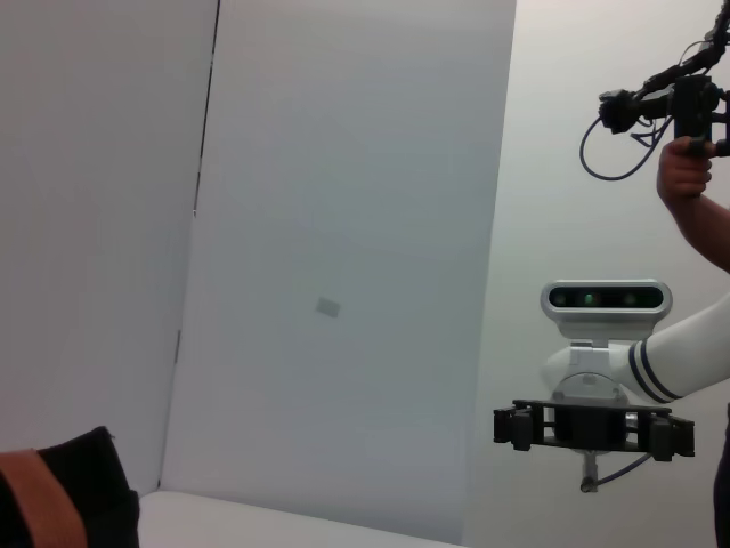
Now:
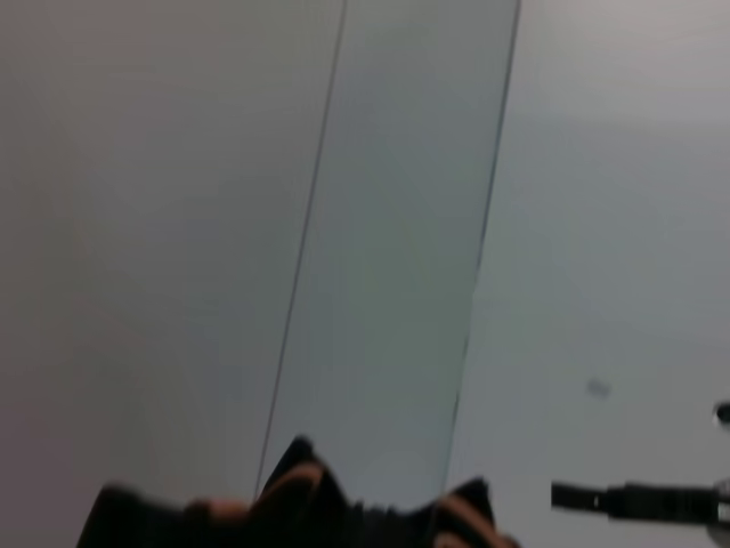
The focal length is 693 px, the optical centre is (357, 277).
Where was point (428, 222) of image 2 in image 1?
[142, 116]
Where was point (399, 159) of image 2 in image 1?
[100, 32]
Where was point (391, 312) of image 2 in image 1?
[102, 226]
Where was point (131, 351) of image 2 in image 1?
out of view
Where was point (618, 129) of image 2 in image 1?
[351, 21]
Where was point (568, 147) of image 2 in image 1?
[299, 38]
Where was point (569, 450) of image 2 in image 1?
[309, 365]
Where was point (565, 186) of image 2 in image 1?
[297, 82]
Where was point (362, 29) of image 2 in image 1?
out of view
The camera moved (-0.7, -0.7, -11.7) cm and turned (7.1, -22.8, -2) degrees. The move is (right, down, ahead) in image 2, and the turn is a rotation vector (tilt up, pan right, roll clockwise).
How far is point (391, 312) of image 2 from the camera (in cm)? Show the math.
In image 1: (102, 226)
Lens distortion: small
With the camera's turn undone = (102, 226) rotated by (-7.1, 22.8, 2) degrees = (389, 310)
Disparity in x = 389 - 391 = -2 px, too small to triangulate
Depth: about 92.3 cm
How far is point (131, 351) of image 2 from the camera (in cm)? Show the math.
In image 1: out of view, so can't triangulate
Depth: about 61.4 cm
